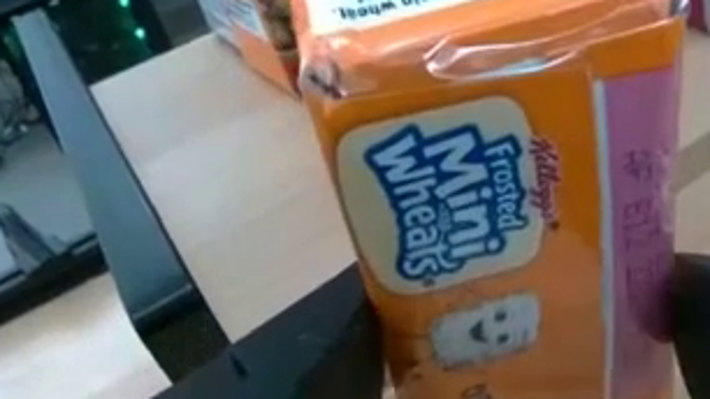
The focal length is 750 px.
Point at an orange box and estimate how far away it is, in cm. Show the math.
Position in the image: (488, 12)
Edges: (333, 178), (679, 73)
Span in the image = √((679 − 333)² + (178 − 73)²) = 362 px
True span ≈ 3.7 cm
Depth = focal length × true span / span in the image = 750 × 3.7 / 362 = 7.7 cm
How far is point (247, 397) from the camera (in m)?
0.066
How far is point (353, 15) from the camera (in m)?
0.075
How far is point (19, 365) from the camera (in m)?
0.383
